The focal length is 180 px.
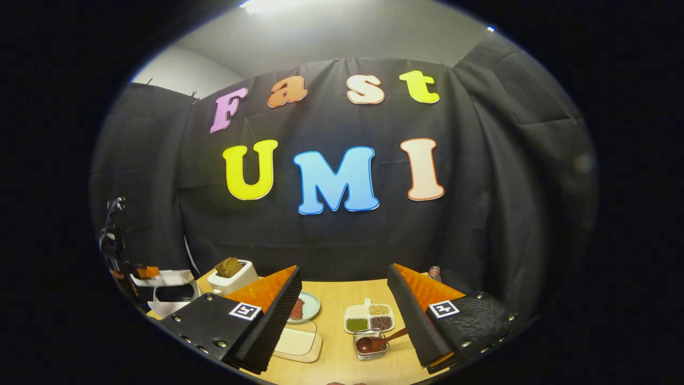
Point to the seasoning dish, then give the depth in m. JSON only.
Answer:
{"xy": [368, 318], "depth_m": 0.425}

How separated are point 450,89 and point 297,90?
2.920 feet

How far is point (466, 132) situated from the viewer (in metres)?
0.658

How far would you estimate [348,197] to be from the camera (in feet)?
2.391

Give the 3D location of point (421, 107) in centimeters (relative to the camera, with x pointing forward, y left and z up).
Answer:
(71.3, -40.8, 51.8)

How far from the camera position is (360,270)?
725 mm

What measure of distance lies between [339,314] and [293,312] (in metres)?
0.163

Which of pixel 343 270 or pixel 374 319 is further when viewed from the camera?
pixel 343 270

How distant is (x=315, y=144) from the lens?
2.406 feet

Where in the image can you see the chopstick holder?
(360, 355)

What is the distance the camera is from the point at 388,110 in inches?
28.53

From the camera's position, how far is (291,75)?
0.738m

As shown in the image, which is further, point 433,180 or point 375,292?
point 433,180

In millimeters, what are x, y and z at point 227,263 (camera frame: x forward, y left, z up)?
(484, 428, -288)

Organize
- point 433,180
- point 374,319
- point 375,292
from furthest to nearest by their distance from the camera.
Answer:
point 433,180 > point 375,292 > point 374,319

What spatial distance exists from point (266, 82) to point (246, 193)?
0.756 meters

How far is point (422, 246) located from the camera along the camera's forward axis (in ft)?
2.319

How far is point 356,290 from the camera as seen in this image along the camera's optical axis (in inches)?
24.02

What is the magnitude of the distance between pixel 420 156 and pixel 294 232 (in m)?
0.690
